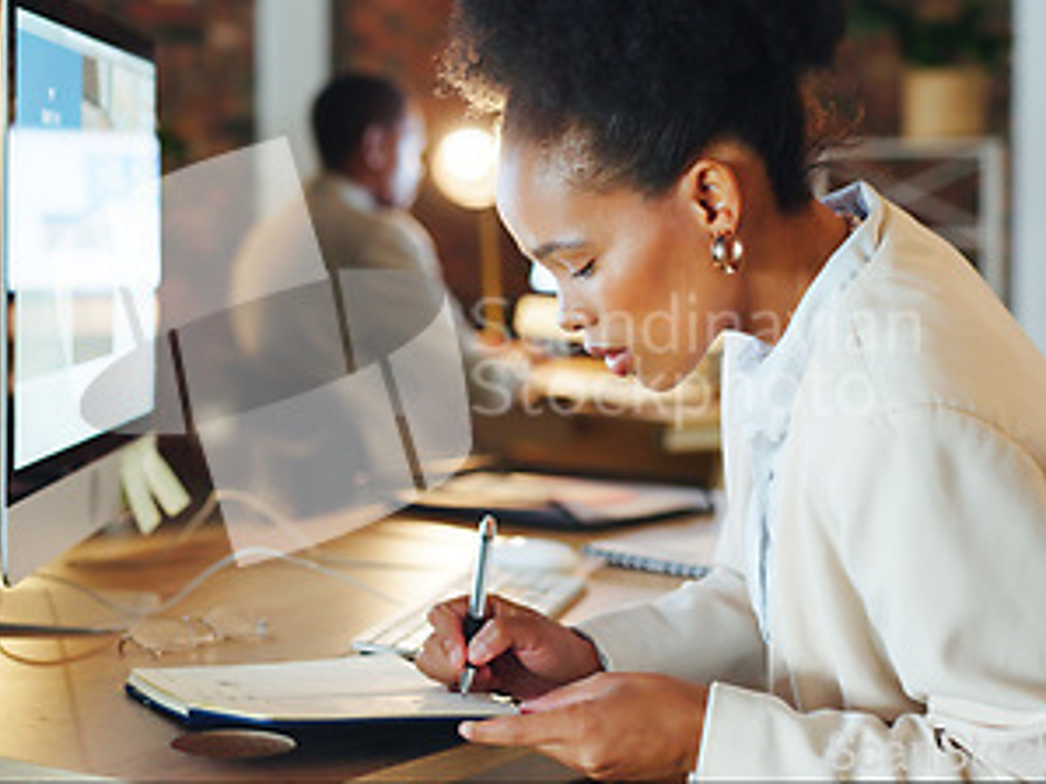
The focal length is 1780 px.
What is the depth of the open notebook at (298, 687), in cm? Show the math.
Edges: (142, 704), (490, 694)
Physical size ≈ 23.2 cm
Size in the image = sqrt((490 - 142)^2 + (704 - 694)^2) = 348 px
Distance = focal length * physical size / size in the image = 1780 * 23.2 / 348 = 118.7 cm
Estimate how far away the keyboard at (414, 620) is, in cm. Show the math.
Edges: (352, 642), (587, 579)
Physical size ≈ 21.5 cm
Size in the image = sqrt((587 - 352)^2 + (642 - 579)^2) = 243 px
Distance = focal length * physical size / size in the image = 1780 * 21.5 / 243 = 157.5 cm
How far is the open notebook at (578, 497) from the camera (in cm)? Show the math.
Edges: (423, 492), (703, 514)
Physical size ≈ 32.5 cm
Size in the image = sqrt((703 - 423)^2 + (514 - 492)^2) = 281 px
Distance = focal length * physical size / size in the image = 1780 * 32.5 / 281 = 205.9 cm
